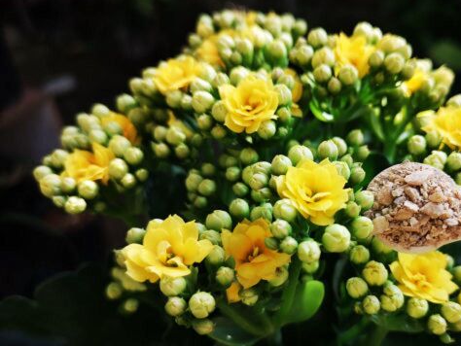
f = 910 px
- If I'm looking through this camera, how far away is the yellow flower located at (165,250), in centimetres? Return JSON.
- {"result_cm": 19.8}
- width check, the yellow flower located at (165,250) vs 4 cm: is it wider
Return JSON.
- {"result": false}
